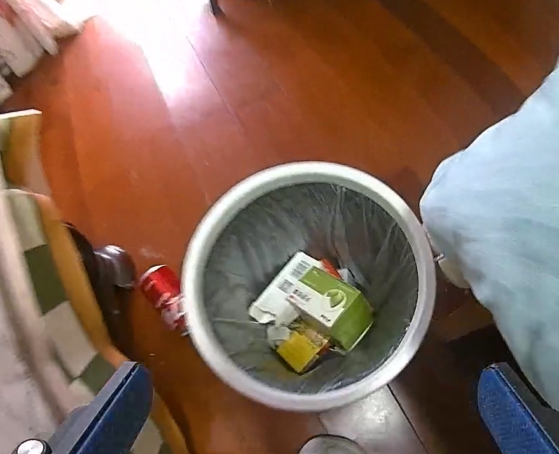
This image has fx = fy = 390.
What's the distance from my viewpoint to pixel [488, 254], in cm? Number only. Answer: 15.8
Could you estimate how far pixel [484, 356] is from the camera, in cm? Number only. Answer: 51.7
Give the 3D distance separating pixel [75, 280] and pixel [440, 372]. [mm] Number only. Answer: 522
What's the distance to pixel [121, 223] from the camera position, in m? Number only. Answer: 0.712
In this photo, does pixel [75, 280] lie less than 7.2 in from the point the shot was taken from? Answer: No
